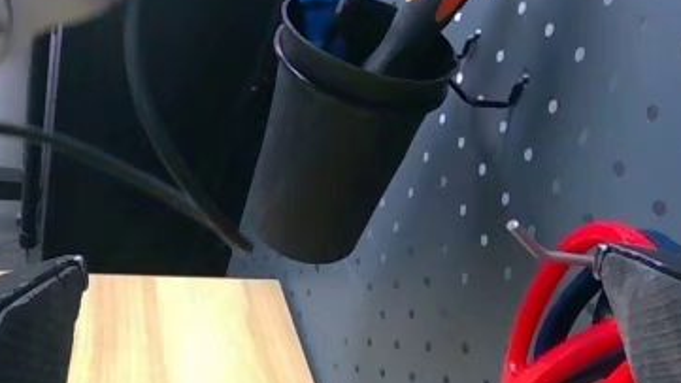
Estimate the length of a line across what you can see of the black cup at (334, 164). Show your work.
Real size: about 12.8 cm
Opposite edges: (309, 261), (378, 2)
Apparent size = sqrt((378 - 309)^2 + (261 - 2)^2) = 268 px
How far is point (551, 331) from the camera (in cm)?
24.8
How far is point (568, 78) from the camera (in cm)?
30.0
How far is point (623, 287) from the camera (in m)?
0.101
